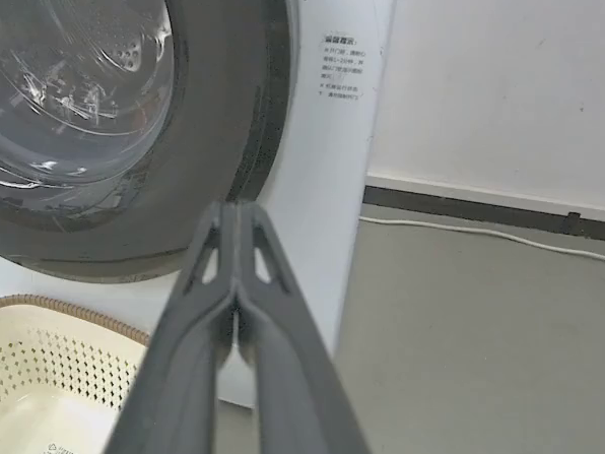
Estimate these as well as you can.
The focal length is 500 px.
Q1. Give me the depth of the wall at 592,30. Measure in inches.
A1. approximately 32 in

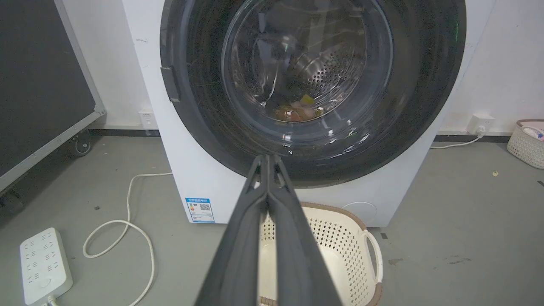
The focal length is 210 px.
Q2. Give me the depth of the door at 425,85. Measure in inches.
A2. approximately 14 in

